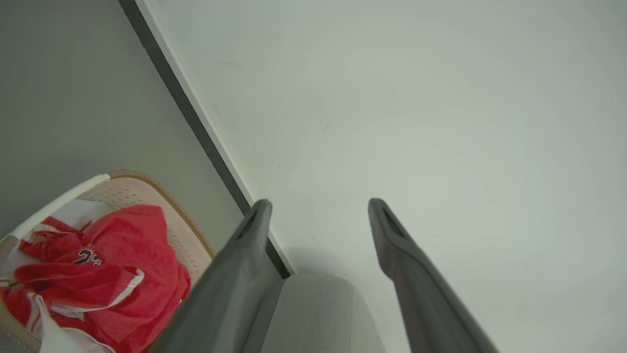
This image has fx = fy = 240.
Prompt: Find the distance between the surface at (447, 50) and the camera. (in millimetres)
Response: 471

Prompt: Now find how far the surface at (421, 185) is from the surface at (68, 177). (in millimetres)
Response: 748

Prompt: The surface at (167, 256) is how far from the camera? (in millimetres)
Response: 380

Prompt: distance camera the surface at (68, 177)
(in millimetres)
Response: 385

